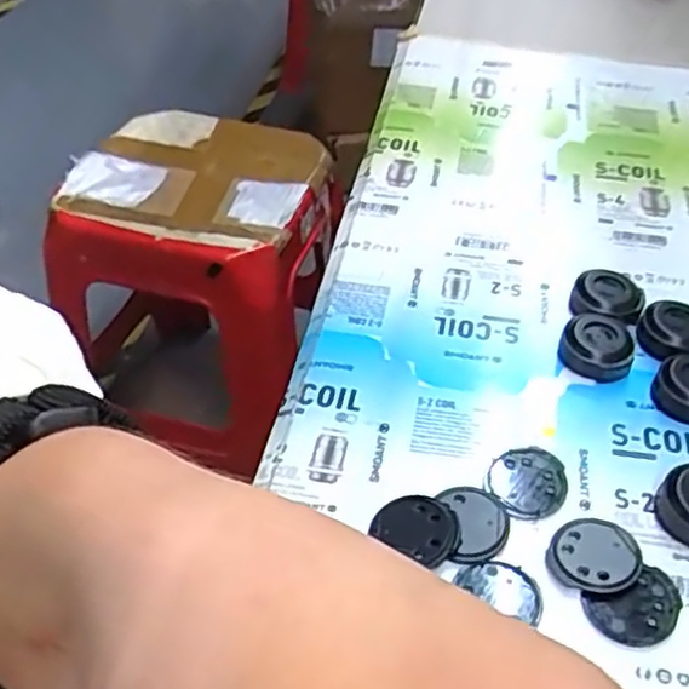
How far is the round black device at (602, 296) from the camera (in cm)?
36.1
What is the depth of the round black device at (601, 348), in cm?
33.9
